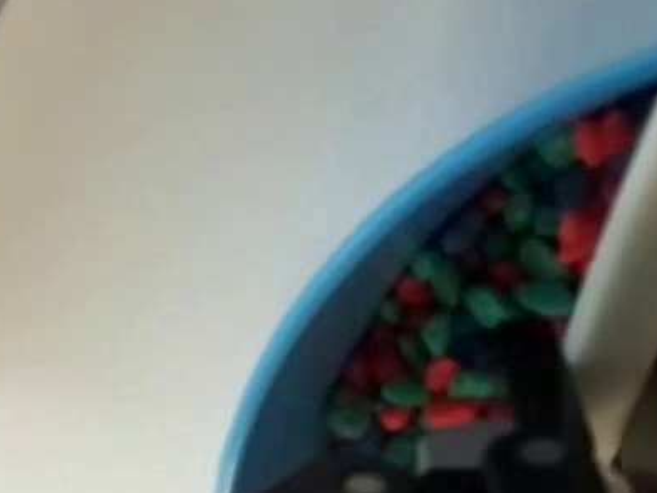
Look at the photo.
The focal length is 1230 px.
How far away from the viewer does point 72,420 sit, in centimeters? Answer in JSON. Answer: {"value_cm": 25.1}
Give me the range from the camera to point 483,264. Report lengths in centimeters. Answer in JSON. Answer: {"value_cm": 20.1}
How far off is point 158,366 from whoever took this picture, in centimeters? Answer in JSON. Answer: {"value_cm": 24.2}
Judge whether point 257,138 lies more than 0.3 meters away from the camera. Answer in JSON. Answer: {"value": false}
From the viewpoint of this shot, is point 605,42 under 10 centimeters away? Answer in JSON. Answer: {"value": false}
